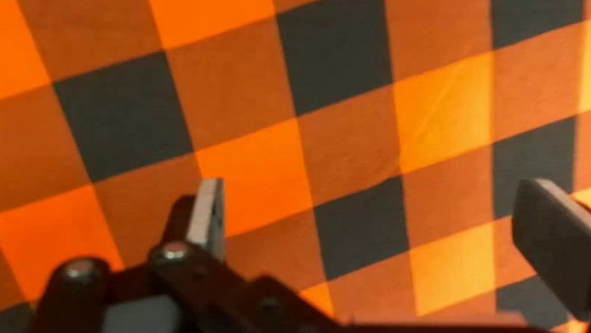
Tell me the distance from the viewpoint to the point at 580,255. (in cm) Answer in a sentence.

I'd estimate 13.4cm.

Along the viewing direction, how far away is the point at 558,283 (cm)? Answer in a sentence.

The depth is 14.4cm.

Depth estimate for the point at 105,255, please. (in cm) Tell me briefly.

About 20.2cm from the camera.

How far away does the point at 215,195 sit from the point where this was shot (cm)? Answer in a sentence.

It's 14.5cm away.

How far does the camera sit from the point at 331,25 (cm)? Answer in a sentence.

Its depth is about 18.6cm.

